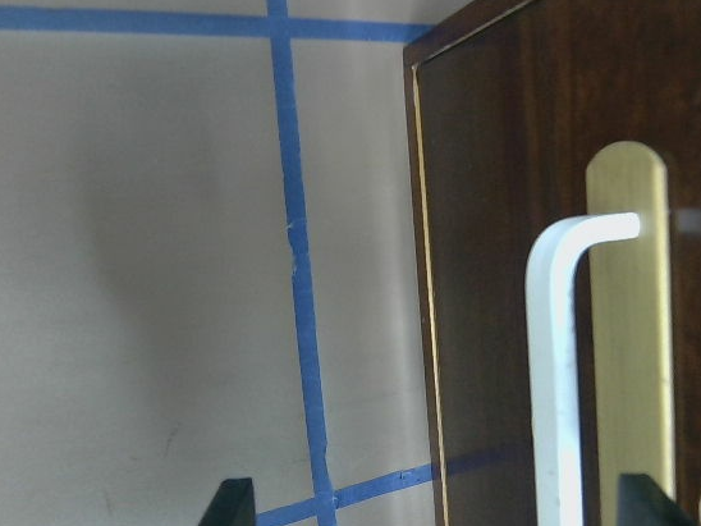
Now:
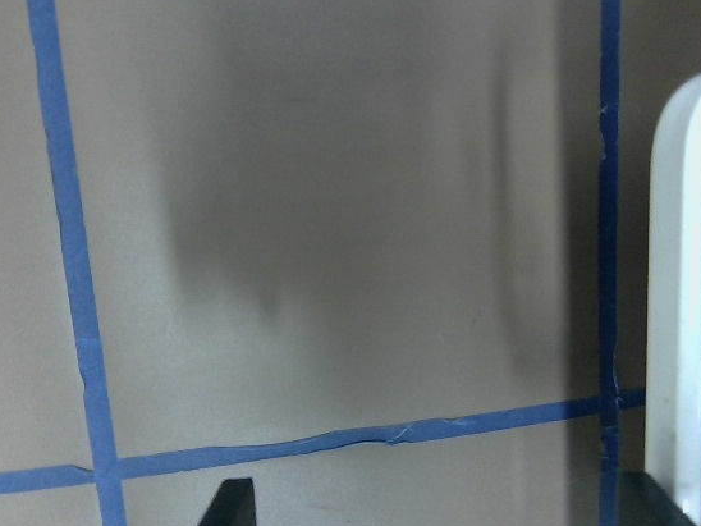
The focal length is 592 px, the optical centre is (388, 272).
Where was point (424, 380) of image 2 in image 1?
[117, 508]
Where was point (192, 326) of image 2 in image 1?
out of view
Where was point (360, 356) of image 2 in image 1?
[39, 492]
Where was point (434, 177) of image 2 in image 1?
[113, 299]
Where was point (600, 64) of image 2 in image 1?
[283, 183]
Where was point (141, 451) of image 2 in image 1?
out of view
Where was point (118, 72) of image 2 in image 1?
out of view
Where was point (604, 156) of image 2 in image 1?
[296, 268]
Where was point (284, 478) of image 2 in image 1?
out of view
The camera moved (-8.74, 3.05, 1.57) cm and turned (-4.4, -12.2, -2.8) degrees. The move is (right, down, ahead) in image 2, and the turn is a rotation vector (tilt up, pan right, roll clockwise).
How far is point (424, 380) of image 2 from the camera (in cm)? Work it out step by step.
Match in image 1: (117, 508)
Lens distortion: small
Without the rotation = (117, 508) rotated by (4.4, 12.2, 2.8) degrees = (254, 433)
Parallax in x = 254 - 424 = -170 px
Pixels from centre = 254 - 388 = -134 px
Depth = (focal length * move right - pixels from centre * move ahead) / parallax = (592 * (-8.74) - (-134) * 1.57) / (-170) = (-5174.08 - (-210.38)) / (-170) = -4963.7 / (-170) = 29.2 cm
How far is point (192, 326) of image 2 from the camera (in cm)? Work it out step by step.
Match in image 1: out of view, so can't triangulate
Depth ~ 26.7 cm
